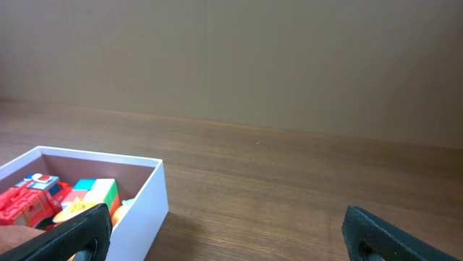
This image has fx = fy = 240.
How far is the red toy truck from where the fingertips are?
29.2 cm.
